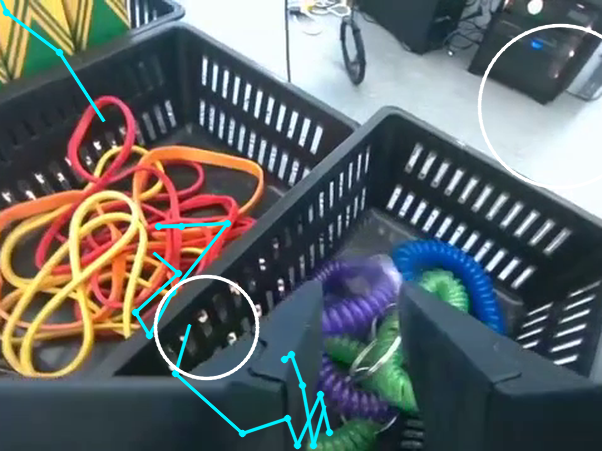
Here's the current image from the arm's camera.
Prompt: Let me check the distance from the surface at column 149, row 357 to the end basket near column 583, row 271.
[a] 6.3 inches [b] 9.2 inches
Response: a

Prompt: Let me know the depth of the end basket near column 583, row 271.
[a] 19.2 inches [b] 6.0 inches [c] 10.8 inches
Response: b

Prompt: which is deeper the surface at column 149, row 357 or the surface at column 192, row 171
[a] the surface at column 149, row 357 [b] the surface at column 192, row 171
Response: b

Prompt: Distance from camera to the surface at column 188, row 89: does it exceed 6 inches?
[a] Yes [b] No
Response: a

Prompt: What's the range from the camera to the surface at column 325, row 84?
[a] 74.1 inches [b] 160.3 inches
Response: a

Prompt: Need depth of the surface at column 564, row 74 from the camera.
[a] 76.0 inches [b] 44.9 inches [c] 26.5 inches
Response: a

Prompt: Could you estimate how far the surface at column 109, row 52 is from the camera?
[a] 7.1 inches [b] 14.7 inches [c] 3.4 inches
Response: a

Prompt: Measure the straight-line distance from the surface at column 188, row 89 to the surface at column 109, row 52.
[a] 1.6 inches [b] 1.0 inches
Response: a

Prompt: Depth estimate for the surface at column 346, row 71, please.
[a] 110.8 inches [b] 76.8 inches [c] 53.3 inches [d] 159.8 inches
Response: b

